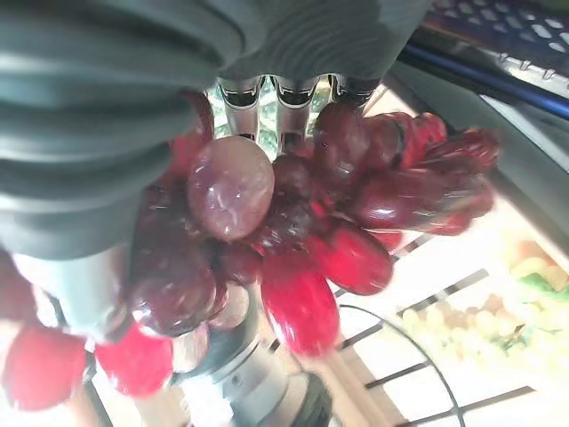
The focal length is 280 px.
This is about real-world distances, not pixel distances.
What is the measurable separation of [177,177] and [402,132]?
81 millimetres

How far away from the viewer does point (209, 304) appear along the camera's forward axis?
0.084 m

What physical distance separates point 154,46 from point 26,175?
3.0 cm

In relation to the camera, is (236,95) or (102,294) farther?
(236,95)

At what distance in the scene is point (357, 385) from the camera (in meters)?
0.515

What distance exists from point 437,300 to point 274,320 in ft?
1.381

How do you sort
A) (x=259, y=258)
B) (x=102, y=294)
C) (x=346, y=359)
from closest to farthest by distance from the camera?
(x=102, y=294) < (x=259, y=258) < (x=346, y=359)

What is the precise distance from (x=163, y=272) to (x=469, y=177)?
0.104 meters

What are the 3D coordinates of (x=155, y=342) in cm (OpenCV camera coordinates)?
(-4.5, 4.5, 10.8)

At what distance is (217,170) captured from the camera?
0.273 feet

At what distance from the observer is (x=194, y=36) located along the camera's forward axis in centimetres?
4.8

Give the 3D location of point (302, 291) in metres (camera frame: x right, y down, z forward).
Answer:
(0.010, 0.020, 0.089)

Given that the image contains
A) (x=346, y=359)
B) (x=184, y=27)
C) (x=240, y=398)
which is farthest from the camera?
(x=346, y=359)

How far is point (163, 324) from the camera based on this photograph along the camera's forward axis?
0.078 metres

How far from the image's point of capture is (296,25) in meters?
0.062

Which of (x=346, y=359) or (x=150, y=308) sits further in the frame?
(x=346, y=359)

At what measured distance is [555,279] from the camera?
0.280 metres

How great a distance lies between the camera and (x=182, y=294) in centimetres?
8.0

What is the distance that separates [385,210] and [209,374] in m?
0.159

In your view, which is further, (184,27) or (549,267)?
(549,267)

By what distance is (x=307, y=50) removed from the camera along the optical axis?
0.071 m

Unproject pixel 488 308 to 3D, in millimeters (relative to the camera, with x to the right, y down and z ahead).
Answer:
(280, 105, 359)

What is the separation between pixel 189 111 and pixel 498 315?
1.474ft
